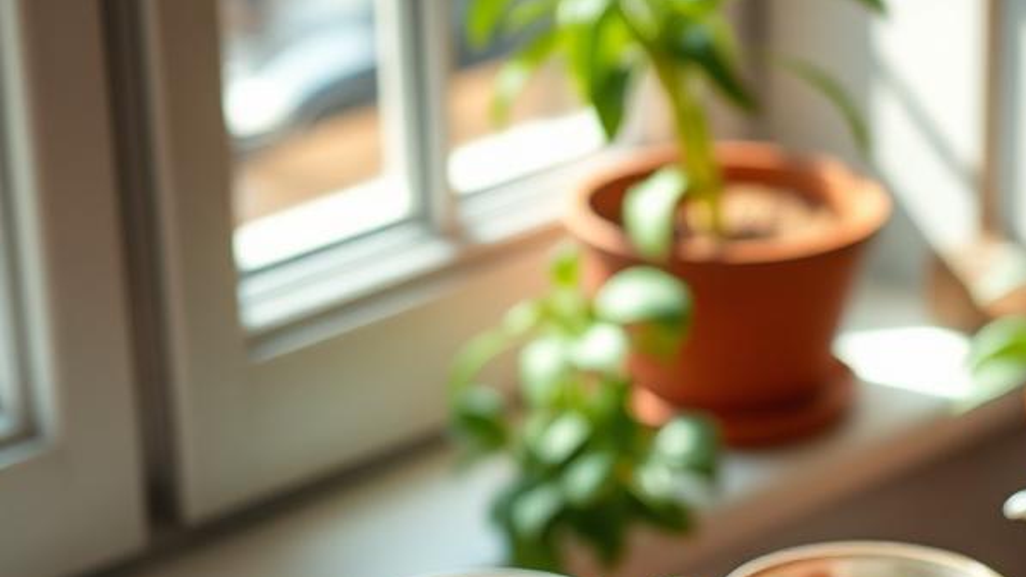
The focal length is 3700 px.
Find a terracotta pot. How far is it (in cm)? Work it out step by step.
Position in the image: (746, 287)
Edge pixels: (659, 146), (827, 418)
Size in pixels = √((827 − 659)² + (418 − 146)²) = 320 px
Real size ≈ 14.0 cm
Distance from the camera = focal length × real size ÷ size in pixels = 3700 × 14.0 ÷ 320 = 161.9 cm
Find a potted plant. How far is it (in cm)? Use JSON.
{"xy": [695, 181], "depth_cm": 159.4}
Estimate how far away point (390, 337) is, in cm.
158.8
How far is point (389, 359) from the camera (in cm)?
159.4
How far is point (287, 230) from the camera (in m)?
1.558
